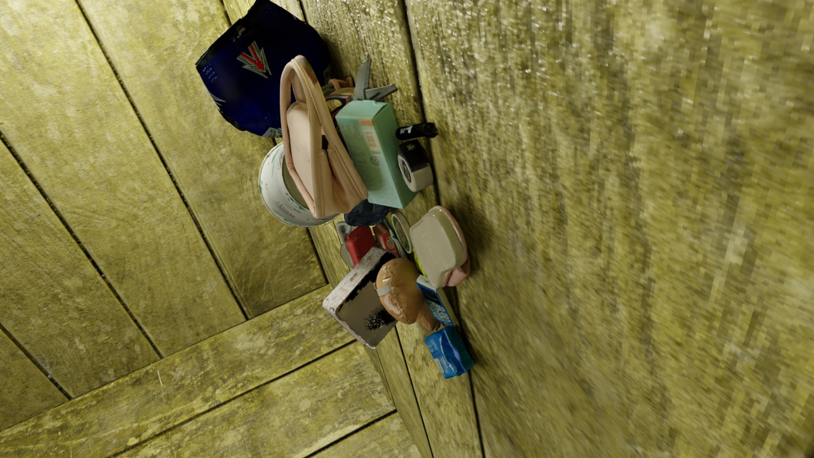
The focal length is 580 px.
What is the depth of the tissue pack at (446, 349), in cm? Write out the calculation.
Edge pixels: (437, 330), (461, 374)
Physical size across the view ≈ 9.6 cm
Size in the image = sqrt((461 - 437)^2 + (374 - 330)^2) = 50 px
Distance = focal length * physical size / size in the image = 580 * 9.6 / 50 = 111.4 cm
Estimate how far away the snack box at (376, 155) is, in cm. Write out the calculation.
Edge pixels: (359, 100), (395, 208)
Physical size across the view ≈ 17.9 cm
Size in the image = sqrt((395 - 359)^2 + (208 - 100)^2) = 114 px
Distance = focal length * physical size / size in the image = 580 * 17.9 / 114 = 91.1 cm
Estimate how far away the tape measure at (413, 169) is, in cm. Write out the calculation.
Edge pixels: (404, 142), (422, 190)
Physical size across the view ≈ 7.6 cm
Size in the image = sqrt((422 - 404)^2 + (190 - 142)^2) = 51 px
Distance = focal length * physical size / size in the image = 580 * 7.6 / 51 = 86.4 cm
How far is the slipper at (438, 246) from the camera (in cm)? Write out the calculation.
Edge pixels: (430, 208), (456, 285)
Physical size across the view ≈ 11.8 cm
Size in the image = sqrt((456 - 430)^2 + (285 - 208)^2) = 81 px
Distance = focal length * physical size / size in the image = 580 * 11.8 / 81 = 84.5 cm
